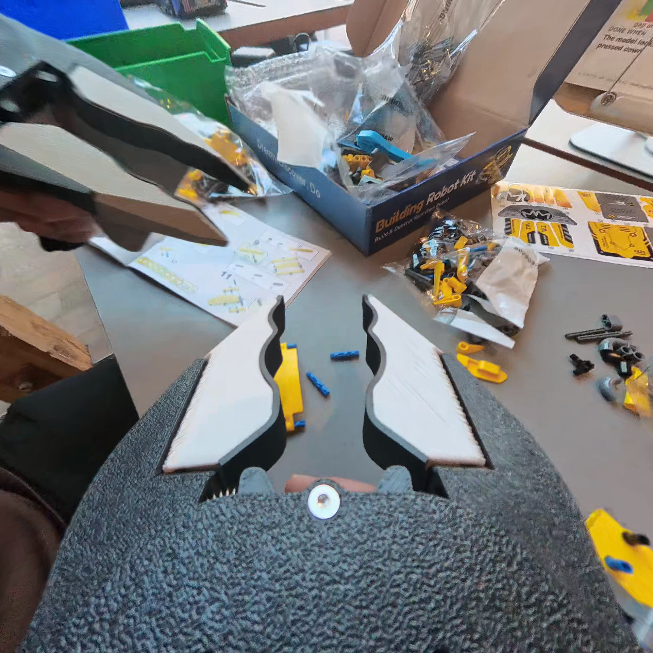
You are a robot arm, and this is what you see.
<question>Tell me how far into the scene the instruction sheet at x=226, y=268 sits, measured from the camera. In inches, please.</question>
<answer>11.2 in</answer>
<question>Which has more distance from the camera: the point at x=197, y=119 or the point at x=95, y=160?</question>
<answer>The point at x=197, y=119</answer>
<question>What's the camera depth reading for the point at x=640, y=57, in inches?</question>
<answer>11.2 in</answer>
<question>Range to the point at x=400, y=262, in inches?</question>
<answer>11.2 in</answer>
